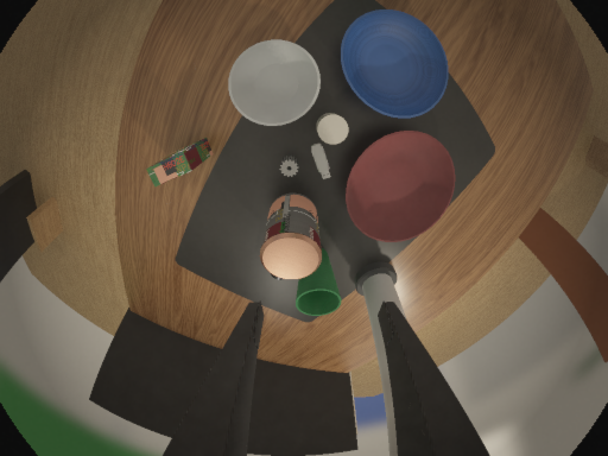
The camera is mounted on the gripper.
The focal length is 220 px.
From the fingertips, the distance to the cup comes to 18.0 cm.
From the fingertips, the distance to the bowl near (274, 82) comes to 26.0 cm.
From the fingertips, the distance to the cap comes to 20.9 cm.
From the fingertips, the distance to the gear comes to 20.3 cm.
